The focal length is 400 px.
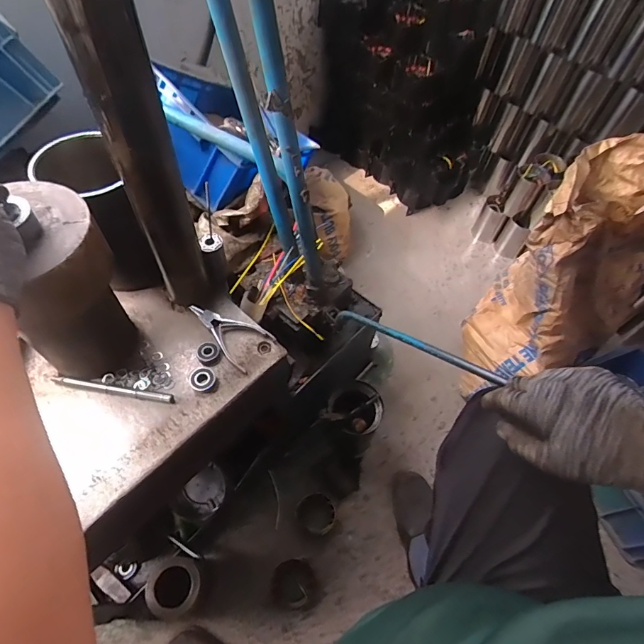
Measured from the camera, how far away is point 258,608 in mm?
784

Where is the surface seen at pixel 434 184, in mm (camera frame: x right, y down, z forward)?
(373, -458, 1342)

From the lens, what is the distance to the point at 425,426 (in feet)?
3.293

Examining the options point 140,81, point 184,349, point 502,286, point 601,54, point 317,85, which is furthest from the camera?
point 317,85

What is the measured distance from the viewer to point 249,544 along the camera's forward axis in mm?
840

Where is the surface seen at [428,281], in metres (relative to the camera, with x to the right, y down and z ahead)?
(0.329, -0.127, 1.254)

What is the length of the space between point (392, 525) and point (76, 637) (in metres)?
0.765

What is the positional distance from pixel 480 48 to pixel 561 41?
22.3cm

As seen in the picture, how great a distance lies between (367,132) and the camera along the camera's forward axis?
55.86 inches

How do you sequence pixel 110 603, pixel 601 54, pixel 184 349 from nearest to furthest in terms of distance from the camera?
pixel 184 349 < pixel 110 603 < pixel 601 54

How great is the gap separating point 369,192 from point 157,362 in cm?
113.9

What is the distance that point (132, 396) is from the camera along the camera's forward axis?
53.6 cm

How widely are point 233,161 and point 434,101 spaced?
32.71 inches

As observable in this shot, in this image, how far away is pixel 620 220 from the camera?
74.3 cm

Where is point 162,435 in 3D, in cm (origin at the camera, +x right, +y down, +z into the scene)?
(-20.3, 14.4, 51.4)

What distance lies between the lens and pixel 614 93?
1.170 m

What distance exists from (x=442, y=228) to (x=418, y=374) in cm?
56.5

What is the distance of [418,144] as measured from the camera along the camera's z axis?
1.336 metres

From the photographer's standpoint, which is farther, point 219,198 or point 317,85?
point 317,85

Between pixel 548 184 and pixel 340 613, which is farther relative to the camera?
pixel 548 184

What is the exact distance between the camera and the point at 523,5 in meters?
1.188

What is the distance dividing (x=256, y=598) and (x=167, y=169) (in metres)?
0.791

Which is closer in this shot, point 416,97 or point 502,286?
point 502,286
